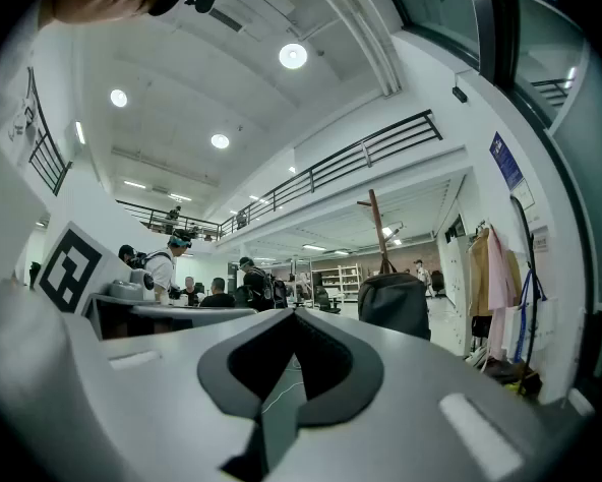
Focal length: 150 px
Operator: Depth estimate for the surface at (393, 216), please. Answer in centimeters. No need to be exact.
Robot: about 365 cm
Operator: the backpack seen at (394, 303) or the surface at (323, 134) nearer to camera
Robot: the backpack seen at (394, 303)
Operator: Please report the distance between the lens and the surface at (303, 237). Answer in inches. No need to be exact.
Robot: about 191 in
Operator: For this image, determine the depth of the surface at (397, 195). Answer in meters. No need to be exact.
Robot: about 2.15 m
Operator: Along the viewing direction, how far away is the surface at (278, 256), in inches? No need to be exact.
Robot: about 214 in
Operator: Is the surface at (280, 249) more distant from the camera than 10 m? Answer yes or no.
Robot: no
